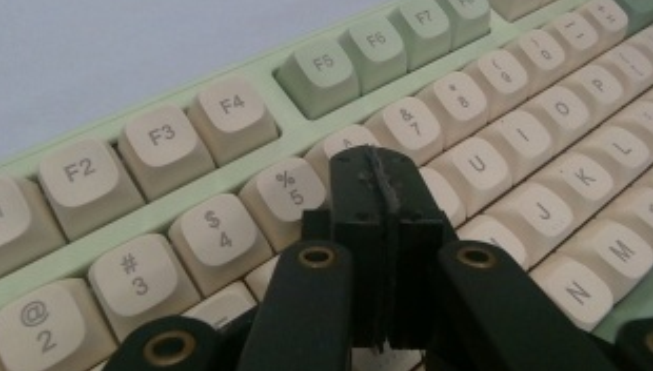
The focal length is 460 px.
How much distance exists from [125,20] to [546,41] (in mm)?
154

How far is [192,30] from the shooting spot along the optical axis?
0.180 m

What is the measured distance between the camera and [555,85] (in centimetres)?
14.0

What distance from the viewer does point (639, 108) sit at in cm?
14.2

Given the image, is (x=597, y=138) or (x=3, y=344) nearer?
(x=3, y=344)

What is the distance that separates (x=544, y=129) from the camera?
0.130 metres

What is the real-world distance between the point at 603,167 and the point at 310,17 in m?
0.125

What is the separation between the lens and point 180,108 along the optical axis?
110 mm

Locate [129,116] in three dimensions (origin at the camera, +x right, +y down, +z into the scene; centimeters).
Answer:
(-4.7, -1.6, 10.7)

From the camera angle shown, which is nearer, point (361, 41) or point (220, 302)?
point (220, 302)

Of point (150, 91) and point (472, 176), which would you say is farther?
point (150, 91)

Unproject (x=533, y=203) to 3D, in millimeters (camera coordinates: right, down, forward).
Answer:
(53, 5, 118)

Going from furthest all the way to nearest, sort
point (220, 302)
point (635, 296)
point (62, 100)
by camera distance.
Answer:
1. point (62, 100)
2. point (635, 296)
3. point (220, 302)

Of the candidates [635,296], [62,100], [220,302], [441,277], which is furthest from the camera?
[62,100]

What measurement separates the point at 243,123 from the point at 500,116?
7.6 centimetres

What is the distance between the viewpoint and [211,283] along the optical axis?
9.6cm

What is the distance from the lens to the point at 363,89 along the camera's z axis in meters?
0.132

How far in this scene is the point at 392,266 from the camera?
77mm

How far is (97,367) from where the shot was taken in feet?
0.283

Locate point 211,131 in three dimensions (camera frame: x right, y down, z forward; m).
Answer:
(-0.028, -0.013, 0.110)

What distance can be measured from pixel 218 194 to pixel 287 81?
4.2cm

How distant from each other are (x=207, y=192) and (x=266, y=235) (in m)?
0.019

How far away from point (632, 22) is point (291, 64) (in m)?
0.127
